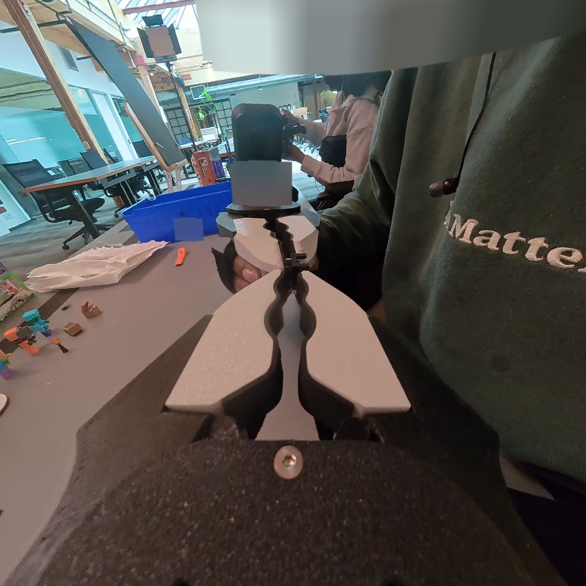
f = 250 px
Question: what depth is point (180, 372) at
Answer: 71 millimetres

Question: For point (291, 449) and point (537, 187), whose distance to the camera is larger?
Answer: point (537, 187)

Question: What's the spatial distance between point (180, 372) and point (291, 449)?
Answer: 39 millimetres

Question: Give me the range from the camera to point (440, 199).
Answer: 221 millimetres

Question: What's the camera depth reading for point (369, 114)?
Answer: 910 millimetres

Question: Depth estimate for point (184, 324), please.
Answer: 367 millimetres

Question: Where along the depth axis is point (550, 281), counting from the camera?
Answer: 131 millimetres

